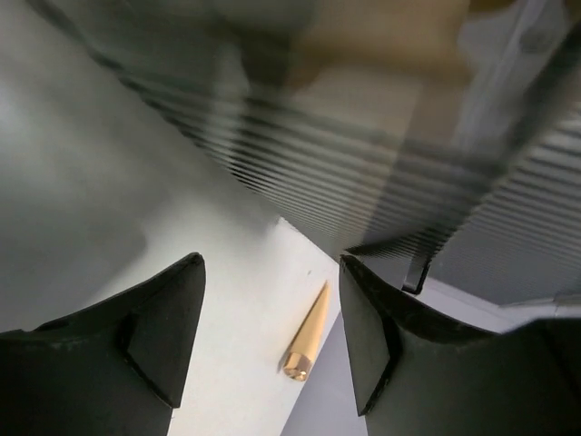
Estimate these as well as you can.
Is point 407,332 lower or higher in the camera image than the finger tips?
lower
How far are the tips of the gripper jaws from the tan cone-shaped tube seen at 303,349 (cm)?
35.0 centimetres
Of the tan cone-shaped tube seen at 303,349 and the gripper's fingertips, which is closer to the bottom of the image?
the tan cone-shaped tube seen at 303,349
